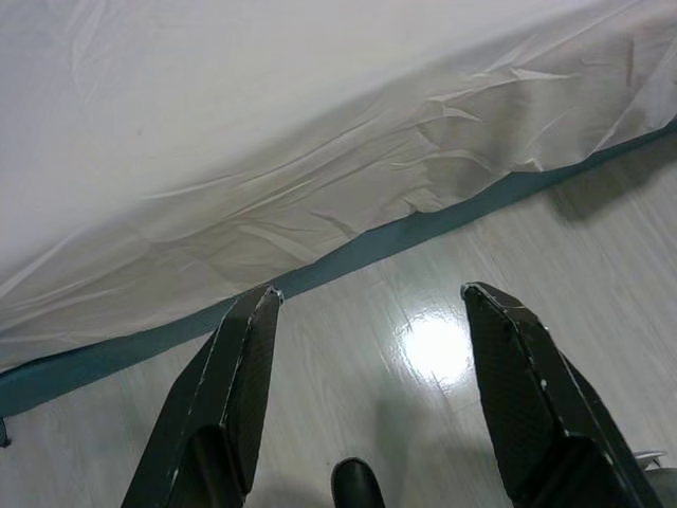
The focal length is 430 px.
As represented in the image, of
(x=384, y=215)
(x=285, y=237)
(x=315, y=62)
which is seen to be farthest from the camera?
(x=384, y=215)

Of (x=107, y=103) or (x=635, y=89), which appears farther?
(x=635, y=89)

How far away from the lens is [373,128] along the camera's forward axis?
35.6 cm

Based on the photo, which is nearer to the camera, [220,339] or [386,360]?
[220,339]

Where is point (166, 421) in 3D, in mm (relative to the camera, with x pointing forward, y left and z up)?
(68, 28, -27)

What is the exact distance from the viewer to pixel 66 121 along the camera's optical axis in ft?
1.197

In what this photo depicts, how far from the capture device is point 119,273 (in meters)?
0.390

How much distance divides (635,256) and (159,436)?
908 millimetres

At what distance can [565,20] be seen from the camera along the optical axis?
0.351 m

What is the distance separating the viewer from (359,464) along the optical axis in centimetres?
66.7

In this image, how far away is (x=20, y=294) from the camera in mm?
362

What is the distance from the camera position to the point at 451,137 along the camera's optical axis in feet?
1.329

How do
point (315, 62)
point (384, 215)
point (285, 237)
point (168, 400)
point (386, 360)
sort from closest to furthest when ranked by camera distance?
point (168, 400)
point (315, 62)
point (285, 237)
point (384, 215)
point (386, 360)

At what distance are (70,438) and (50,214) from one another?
53.5cm

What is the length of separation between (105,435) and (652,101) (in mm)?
896

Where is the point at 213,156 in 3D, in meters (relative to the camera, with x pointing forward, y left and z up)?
(0.339, 0.103, 0.077)

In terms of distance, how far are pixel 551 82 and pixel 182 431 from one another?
16.55 inches

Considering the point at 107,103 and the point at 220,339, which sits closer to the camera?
the point at 220,339

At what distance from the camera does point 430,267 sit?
765 mm

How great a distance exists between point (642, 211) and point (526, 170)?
456 millimetres

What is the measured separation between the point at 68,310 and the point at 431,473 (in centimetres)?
55.7

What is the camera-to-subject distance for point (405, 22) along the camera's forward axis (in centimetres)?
34.9

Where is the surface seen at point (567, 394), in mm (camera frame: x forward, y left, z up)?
(71, -37, -23)
